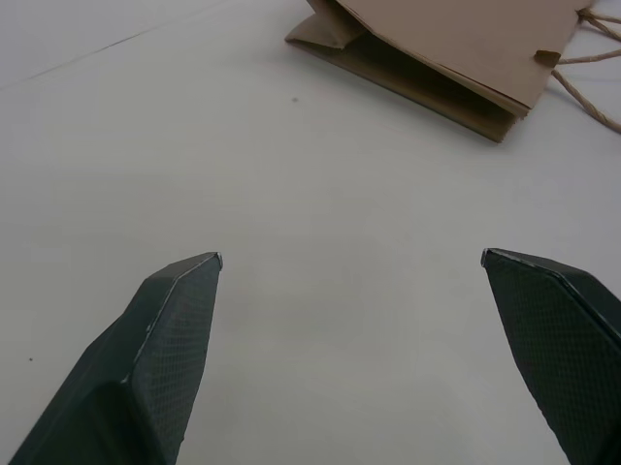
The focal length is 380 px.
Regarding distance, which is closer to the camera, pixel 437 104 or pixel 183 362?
pixel 183 362

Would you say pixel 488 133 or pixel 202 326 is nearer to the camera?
pixel 202 326

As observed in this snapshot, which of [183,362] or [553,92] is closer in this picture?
[183,362]

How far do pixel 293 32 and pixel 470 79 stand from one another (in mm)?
119

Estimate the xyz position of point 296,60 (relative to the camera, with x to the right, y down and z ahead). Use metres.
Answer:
(-0.009, -0.110, 0.238)

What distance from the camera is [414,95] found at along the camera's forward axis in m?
0.22

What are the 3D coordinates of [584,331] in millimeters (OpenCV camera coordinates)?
(46, 16, 64)

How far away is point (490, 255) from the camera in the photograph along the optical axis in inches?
3.81

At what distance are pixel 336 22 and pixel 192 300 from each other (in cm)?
20.3

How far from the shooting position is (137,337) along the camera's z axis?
60mm

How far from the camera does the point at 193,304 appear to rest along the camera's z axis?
0.256ft

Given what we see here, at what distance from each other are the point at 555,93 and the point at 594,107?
0.02 m

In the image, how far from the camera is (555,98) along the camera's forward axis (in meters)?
0.23

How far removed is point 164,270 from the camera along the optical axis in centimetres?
7.9

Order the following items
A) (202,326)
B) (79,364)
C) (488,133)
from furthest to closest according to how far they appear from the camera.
(488,133) → (202,326) → (79,364)

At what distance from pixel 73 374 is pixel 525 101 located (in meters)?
0.22

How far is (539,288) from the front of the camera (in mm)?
77

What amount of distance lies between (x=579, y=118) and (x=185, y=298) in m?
0.25

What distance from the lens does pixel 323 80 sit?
22.9cm

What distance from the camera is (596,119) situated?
225 mm

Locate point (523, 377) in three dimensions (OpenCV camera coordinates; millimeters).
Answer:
(47, 31, 82)

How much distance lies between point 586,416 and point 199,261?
0.08 m

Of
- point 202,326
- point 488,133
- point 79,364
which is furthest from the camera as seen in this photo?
point 488,133
